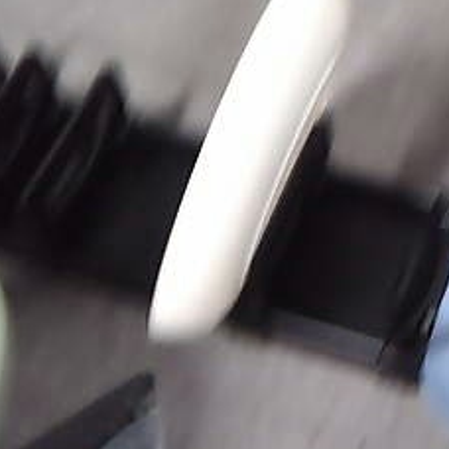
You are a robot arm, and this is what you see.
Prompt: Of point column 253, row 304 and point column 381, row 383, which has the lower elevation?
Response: point column 381, row 383

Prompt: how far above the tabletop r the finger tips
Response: 325 mm

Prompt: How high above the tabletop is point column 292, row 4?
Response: 193 mm

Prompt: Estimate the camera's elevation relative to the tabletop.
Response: 453 mm

